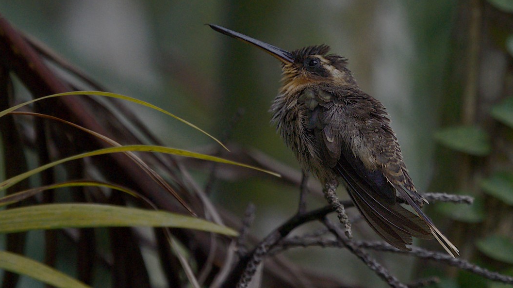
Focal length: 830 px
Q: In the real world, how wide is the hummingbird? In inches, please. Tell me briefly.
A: The breadth of the hummingbird is about 1.4 in.
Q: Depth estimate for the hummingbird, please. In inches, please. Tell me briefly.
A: Measured from the camera, the hummingbird is 11.4 in away.
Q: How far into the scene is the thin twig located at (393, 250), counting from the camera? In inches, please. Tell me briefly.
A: The thin twig located at (393, 250) has a depth from the camera of 10.2 in.
